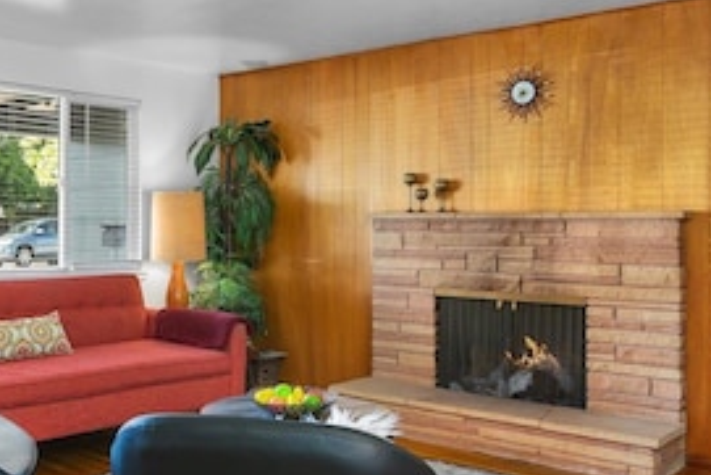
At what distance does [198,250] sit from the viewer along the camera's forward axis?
5632 millimetres

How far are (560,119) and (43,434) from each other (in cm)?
332

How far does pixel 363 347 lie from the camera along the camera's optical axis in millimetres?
5891

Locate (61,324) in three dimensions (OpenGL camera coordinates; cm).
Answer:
(-171, -51, -475)

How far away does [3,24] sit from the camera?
454 centimetres

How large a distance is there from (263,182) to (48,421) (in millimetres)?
2740

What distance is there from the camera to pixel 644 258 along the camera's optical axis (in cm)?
479

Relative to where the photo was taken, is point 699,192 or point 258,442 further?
point 699,192

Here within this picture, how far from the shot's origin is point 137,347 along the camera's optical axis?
4.93 m

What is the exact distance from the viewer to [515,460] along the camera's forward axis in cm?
468

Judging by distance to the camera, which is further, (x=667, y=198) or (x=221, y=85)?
(x=221, y=85)

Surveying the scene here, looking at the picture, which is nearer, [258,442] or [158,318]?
[258,442]

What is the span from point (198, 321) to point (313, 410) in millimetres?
2211

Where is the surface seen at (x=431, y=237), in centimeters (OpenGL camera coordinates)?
(42, 0, -542)

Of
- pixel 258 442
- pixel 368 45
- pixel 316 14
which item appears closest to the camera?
pixel 258 442

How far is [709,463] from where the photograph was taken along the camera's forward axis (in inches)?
190

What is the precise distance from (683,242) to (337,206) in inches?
84.0

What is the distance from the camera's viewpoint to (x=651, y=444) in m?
4.32

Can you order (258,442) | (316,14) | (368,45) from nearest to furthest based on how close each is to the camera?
(258,442) → (316,14) → (368,45)

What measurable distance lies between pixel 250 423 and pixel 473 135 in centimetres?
421

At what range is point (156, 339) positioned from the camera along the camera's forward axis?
17.4 feet

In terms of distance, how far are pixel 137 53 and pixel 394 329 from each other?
247 centimetres

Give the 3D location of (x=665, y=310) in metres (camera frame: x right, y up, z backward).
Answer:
(1.49, -0.37, -4.75)
